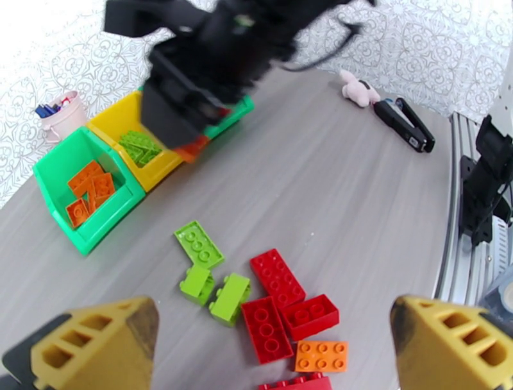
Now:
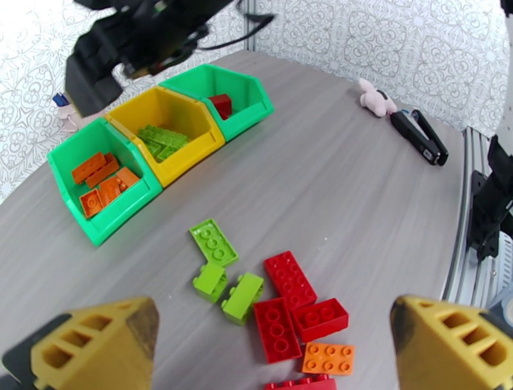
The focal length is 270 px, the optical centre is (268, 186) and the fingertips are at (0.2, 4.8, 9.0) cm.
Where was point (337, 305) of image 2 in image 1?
[327, 301]
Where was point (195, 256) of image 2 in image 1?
[181, 259]
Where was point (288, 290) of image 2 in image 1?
[276, 288]
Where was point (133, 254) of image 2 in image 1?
[120, 261]
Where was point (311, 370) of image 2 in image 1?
[304, 369]
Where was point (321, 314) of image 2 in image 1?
[311, 311]
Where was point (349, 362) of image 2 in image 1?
[342, 358]
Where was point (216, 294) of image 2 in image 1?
[204, 297]
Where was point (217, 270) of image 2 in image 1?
[203, 272]
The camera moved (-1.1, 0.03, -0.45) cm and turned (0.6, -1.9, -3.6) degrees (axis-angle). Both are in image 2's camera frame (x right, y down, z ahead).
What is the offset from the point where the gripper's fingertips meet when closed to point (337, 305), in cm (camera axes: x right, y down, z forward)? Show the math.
In image 1: (327, 301)
Lens distortion: small
Without the rotation = (327, 301) rotated by (-0.6, 1.9, 3.6) degrees = (329, 309)
Disparity in x = 329 − 337 = -8 px, too small to triangulate
Depth by eye ≈ 24.0 cm
Right of the camera ≈ 6.8 cm
Down from the camera ≈ 11.7 cm
From the fingertips = (right, down, depth) − fingertips = (6.8, 11.7, 24.0) − (0.2, 4.8, 9.0) = (6.6, 6.9, 15.0) cm
Is that point where the fingertips would close? no
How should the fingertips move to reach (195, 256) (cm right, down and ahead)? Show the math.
In image 1: (181, 259)
Lens distortion: small
Without the rotation = (181, 259) rotated by (-0.6, 1.9, 3.6) degrees = (186, 256)
Disparity in x = 186 − 195 = -9 px, too small to triangulate
Depth by eye ≈ 29.9 cm
Right of the camera ≈ -8.5 cm
Down from the camera ≈ 8.1 cm
From the fingertips = (right, down, depth) − fingertips = (-8.5, 8.1, 29.9) − (0.2, 4.8, 9.0) = (-8.7, 3.3, 20.9) cm
Is that point where the fingertips would close? no
